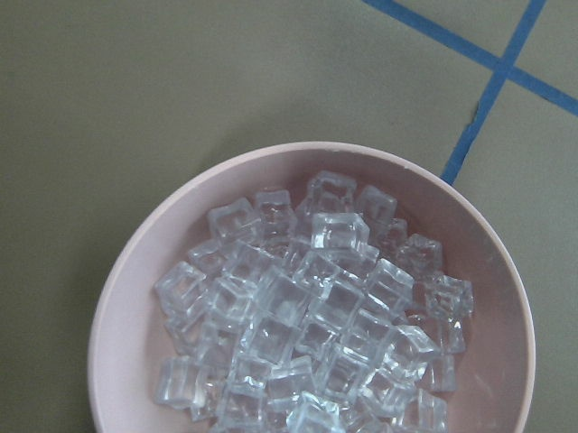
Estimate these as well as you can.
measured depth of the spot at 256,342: 227 millimetres
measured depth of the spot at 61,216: 278 millimetres
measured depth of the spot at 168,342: 243 millimetres
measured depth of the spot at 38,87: 275 millimetres
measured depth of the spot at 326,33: 282 millimetres
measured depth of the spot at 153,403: 224 millimetres
